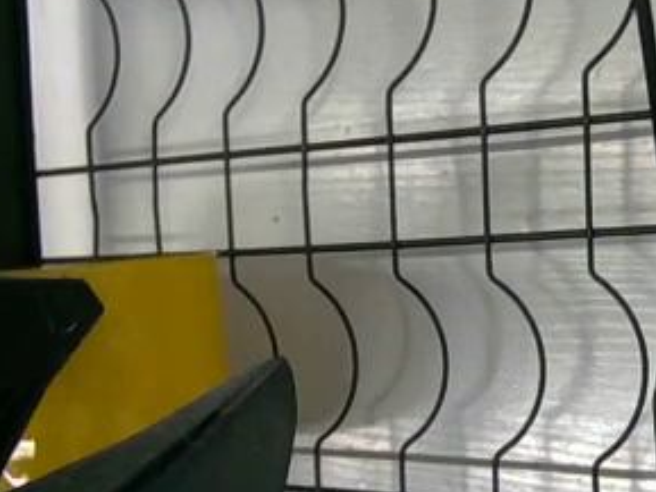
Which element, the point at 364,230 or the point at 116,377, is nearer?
the point at 116,377

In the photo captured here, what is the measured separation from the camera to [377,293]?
34.8 centimetres

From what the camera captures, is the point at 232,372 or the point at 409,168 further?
the point at 232,372

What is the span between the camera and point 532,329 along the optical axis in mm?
312

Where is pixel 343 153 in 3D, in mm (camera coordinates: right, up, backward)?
(7, 36, -354)

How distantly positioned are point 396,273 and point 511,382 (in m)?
0.061

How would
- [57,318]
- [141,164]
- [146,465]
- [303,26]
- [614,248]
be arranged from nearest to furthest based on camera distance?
[146,465]
[57,318]
[614,248]
[303,26]
[141,164]

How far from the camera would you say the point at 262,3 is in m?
0.373

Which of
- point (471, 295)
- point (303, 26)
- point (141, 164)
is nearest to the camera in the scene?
point (471, 295)

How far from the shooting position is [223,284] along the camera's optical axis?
386mm

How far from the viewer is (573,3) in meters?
0.302

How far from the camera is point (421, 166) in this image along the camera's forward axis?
336 mm

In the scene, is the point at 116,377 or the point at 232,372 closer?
the point at 116,377

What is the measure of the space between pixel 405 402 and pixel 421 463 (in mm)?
24

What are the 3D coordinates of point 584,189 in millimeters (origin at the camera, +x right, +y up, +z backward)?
(89, 20, -301)

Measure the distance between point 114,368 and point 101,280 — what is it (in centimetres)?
2.8

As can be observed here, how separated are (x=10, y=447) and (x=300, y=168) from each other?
0.562 ft

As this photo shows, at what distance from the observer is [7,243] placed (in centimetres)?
40.1

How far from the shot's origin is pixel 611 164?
0.296 m

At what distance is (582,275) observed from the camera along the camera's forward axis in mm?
303

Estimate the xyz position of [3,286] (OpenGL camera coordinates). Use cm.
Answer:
(-7.6, -1.0, -23.1)

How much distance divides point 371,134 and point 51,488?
262 mm

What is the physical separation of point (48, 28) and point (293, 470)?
0.229m
